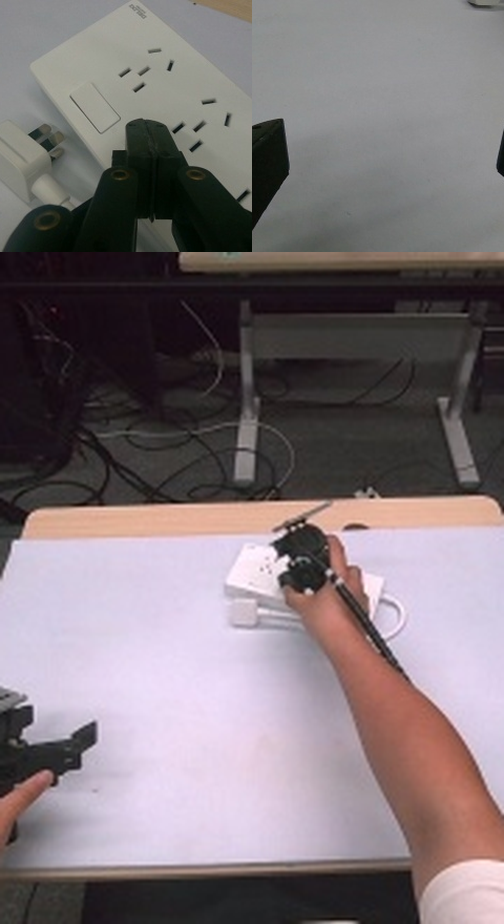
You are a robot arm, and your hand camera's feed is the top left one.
Width-wise, the rocker switch at x=94, y=107 comes in at 0.014 m.
Going straight from the white power strip at x=194, y=89 to the rocker switch at x=94, y=107 covers 0.055 m.
